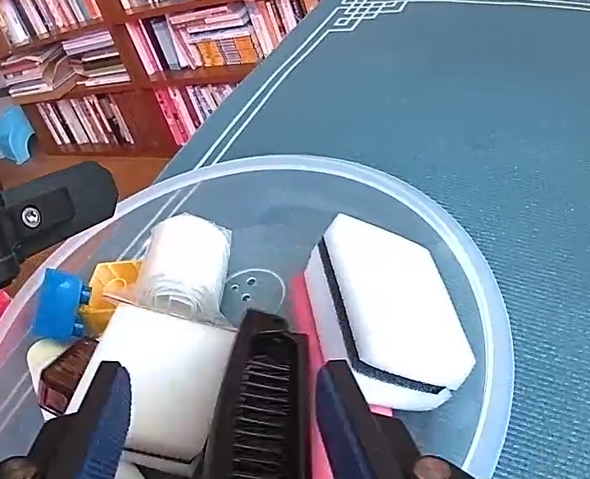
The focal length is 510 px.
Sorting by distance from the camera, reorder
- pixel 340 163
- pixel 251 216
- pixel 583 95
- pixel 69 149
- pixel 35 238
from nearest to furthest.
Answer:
1. pixel 35 238
2. pixel 340 163
3. pixel 251 216
4. pixel 583 95
5. pixel 69 149

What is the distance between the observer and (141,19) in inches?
57.87

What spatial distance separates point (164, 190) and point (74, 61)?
1.757 m

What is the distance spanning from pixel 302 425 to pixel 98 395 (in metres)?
0.064

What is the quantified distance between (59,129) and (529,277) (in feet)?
7.265

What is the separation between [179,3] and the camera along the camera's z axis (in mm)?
1343

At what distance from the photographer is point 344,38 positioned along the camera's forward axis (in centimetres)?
41.2

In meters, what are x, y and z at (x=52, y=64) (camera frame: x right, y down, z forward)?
(-0.916, -0.687, 1.689)

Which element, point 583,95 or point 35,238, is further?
point 583,95

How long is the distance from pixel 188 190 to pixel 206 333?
0.099 m

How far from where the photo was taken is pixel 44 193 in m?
0.114

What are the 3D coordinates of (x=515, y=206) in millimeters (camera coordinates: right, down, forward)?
(108, -16, 229)

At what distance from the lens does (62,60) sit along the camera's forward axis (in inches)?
66.73

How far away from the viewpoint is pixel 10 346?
8.21 inches

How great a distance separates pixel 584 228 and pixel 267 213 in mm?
155

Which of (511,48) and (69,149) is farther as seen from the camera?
(69,149)

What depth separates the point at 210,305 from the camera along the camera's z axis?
0.207 metres

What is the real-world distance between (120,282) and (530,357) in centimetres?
18.3

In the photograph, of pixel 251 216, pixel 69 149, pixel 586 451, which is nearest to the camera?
pixel 586 451

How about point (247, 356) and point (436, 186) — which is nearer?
point (247, 356)

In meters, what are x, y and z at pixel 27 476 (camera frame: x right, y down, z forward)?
(-0.043, 0.040, 0.067)

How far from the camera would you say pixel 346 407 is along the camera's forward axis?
0.320ft

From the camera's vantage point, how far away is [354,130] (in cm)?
30.7
